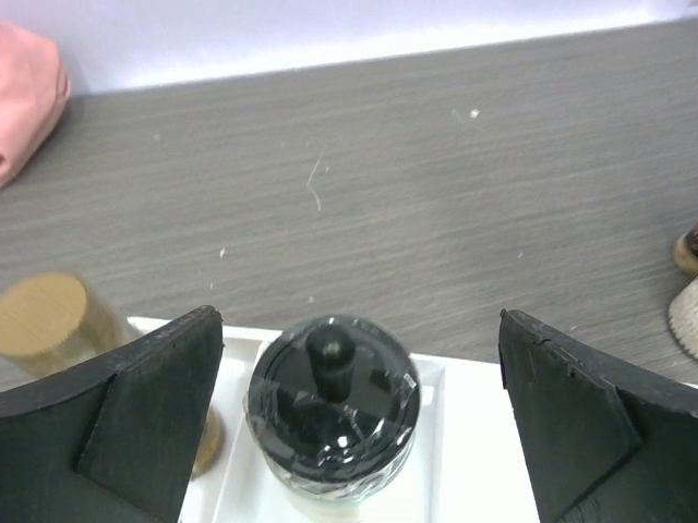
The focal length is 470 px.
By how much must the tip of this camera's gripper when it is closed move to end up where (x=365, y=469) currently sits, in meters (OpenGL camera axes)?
(0.002, -0.048, -0.001)

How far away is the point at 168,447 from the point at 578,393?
0.092m

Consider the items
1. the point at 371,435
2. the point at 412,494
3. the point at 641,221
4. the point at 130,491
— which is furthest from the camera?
the point at 641,221

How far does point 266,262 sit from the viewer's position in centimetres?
33.7

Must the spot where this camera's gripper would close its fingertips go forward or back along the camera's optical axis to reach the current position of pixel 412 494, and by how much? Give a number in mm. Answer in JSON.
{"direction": "forward", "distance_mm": 94}

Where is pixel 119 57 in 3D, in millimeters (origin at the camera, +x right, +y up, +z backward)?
(-216, 193, -451)

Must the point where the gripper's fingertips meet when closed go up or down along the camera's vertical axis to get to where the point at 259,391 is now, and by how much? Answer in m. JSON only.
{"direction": "down", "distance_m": 0.027}

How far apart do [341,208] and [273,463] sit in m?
0.237

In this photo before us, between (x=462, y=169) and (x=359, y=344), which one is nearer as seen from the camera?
(x=359, y=344)

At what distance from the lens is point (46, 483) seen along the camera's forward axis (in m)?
0.070

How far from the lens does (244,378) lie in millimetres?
280

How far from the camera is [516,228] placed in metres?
0.354

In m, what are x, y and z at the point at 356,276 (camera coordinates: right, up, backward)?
(0.005, -0.010, -0.330)

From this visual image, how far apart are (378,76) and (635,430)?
44.5 cm

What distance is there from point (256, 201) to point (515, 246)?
0.200 meters

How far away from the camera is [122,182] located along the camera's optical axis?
38.2cm

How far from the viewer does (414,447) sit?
0.257m

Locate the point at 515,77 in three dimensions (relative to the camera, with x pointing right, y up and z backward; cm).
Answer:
(16.7, 18.5, -46.6)

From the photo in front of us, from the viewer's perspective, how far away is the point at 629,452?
0.074m

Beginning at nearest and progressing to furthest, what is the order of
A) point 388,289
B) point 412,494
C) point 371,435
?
point 371,435 < point 412,494 < point 388,289

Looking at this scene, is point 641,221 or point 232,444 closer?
point 232,444

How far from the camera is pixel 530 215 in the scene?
14.23 inches

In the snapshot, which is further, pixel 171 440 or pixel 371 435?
pixel 371 435

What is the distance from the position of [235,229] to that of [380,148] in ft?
0.468

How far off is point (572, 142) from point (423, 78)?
154 mm

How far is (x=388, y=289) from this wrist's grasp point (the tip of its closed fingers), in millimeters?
176

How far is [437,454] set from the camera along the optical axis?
0.798 feet
